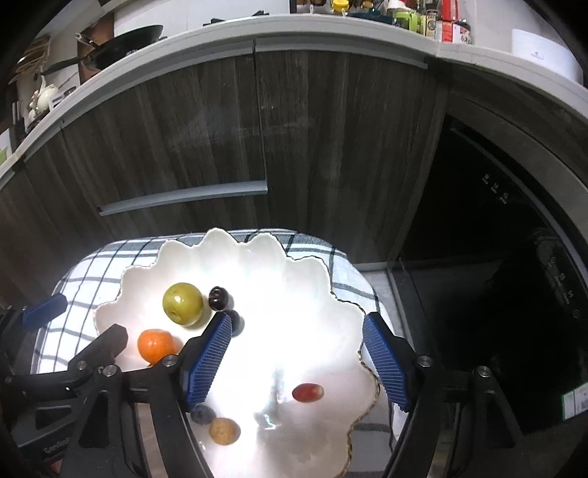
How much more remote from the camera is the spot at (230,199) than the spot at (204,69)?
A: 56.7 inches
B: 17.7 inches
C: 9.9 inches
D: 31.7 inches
C
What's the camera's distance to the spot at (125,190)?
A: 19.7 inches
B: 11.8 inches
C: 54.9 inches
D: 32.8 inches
A
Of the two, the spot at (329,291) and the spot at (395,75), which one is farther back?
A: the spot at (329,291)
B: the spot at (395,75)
B
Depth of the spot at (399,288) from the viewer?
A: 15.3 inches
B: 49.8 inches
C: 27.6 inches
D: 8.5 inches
C
